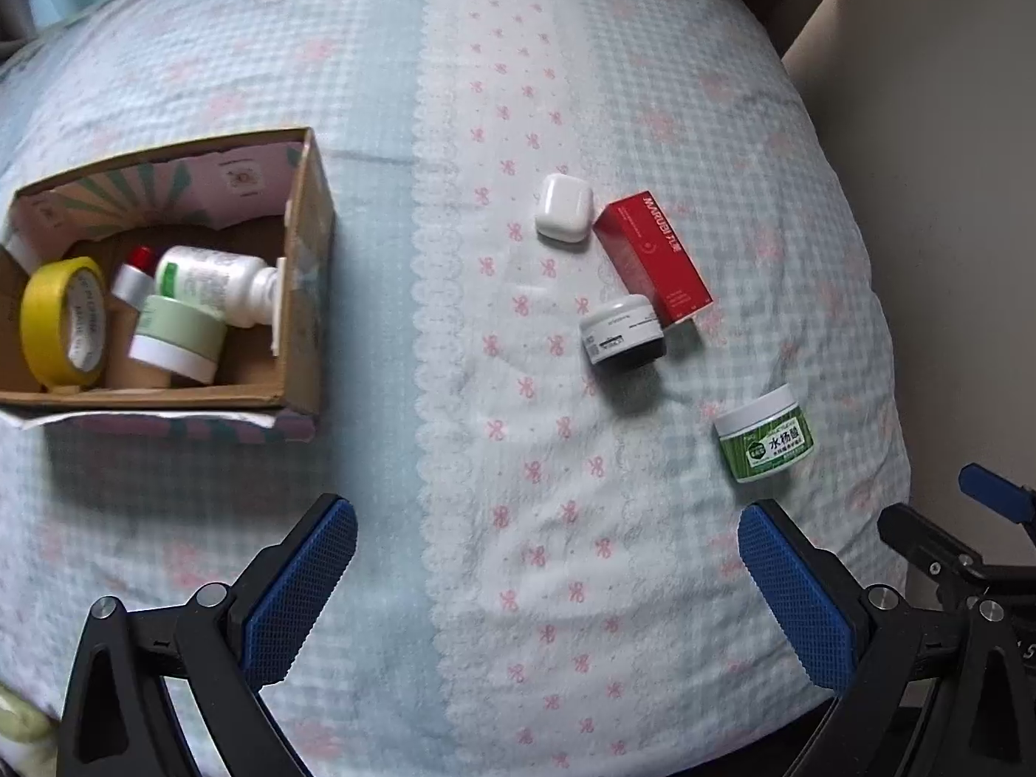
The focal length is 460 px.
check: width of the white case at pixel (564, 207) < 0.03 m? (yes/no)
No
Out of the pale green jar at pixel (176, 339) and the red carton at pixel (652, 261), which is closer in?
pale green jar
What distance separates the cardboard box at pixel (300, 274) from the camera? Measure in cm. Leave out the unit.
22.0
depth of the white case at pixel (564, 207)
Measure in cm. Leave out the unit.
33.8
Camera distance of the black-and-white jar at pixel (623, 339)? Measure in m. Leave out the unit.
0.298
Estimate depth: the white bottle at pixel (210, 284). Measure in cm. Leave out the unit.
23.2
